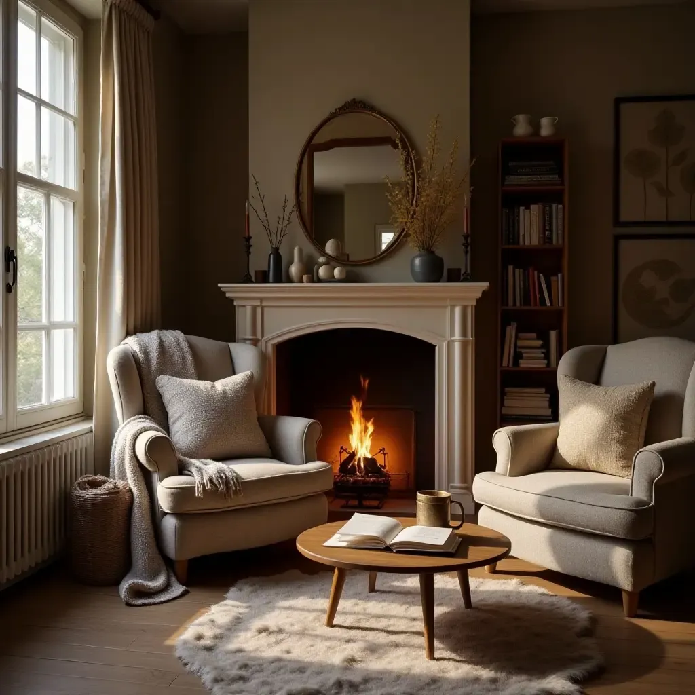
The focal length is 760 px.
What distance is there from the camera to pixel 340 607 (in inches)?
113

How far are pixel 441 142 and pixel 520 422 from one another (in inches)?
66.8

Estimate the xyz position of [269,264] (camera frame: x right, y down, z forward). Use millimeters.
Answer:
(-454, -485, 4410)

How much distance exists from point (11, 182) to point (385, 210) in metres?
2.09

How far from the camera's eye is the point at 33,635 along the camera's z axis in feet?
8.74

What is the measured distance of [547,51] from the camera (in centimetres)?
462

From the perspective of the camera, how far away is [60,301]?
12.1 feet

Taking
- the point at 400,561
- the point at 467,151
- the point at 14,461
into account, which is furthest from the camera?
the point at 467,151

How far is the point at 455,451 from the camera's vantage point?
4.24 metres

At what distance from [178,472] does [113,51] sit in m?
2.16

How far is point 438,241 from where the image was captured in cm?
438

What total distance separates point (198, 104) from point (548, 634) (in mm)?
3873

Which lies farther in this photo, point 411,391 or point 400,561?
point 411,391

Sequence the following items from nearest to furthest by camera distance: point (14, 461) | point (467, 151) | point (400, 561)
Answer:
point (400, 561) → point (14, 461) → point (467, 151)

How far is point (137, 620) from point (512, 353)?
2.60 m

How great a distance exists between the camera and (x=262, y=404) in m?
4.12

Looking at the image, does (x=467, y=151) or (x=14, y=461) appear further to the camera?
(x=467, y=151)

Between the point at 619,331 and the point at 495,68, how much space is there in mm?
1783

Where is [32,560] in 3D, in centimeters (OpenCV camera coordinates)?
(-132, 90, 317)

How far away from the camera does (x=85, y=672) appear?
7.79 feet

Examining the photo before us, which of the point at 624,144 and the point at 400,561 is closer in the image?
the point at 400,561

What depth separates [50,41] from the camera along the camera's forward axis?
3619 mm

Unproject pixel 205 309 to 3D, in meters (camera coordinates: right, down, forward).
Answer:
(-0.93, -0.25, 4.96)
